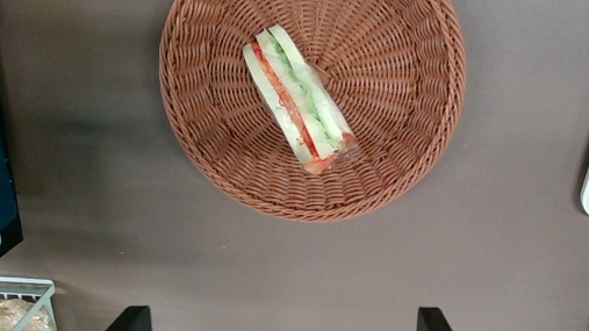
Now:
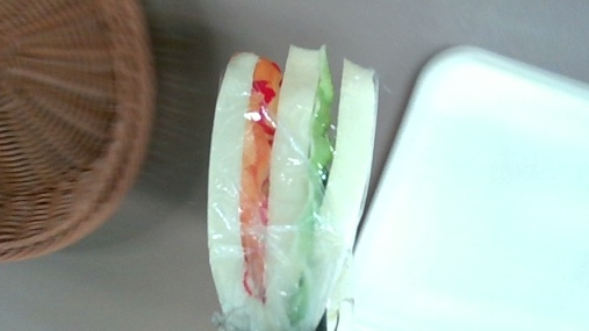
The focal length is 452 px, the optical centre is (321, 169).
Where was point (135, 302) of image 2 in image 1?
[427, 230]
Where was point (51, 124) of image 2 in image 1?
[370, 111]
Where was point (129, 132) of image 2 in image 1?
[453, 97]
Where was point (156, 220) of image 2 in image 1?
[441, 163]
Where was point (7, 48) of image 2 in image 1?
[339, 65]
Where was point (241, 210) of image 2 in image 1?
out of view
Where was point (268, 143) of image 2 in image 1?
out of view
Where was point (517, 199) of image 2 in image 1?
out of view
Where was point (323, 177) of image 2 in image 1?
out of view
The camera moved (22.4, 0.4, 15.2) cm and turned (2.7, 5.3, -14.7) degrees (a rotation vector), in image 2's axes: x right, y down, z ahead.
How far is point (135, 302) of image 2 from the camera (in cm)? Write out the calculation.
Match in image 1: (427, 230)
Lens distortion: small
Corrected for the turn = (427, 230) rotated by (-2.7, -5.3, 14.7) degrees = (363, 270)
Shift in x = 363 - 135 = 228 px
Pixels from centre = 363 - 321 = 42 px
Depth = (focal length * move right - pixels from centre * move ahead) / shift = (452 * 22.4 - 42 * 15.2) / 228 = (10124.8 - 638.4) / 228 = 9486.4 / 228 = 41.6 cm
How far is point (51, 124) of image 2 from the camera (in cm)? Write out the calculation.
Match in image 1: (370, 111)
Lens distortion: small
Corrected for the turn = (370, 111) rotated by (-2.7, -5.3, 14.7) degrees = (339, 141)
Shift in x = 339 - 51 = 288 px
Pixels from centre = 339 - 321 = 18 px
Depth = (focal length * move right - pixels from centre * move ahead) / shift = (452 * 22.4 - 18 * 15.2) / 288 = (10124.8 - 273.6) / 288 = 9851.2 / 288 = 34.2 cm
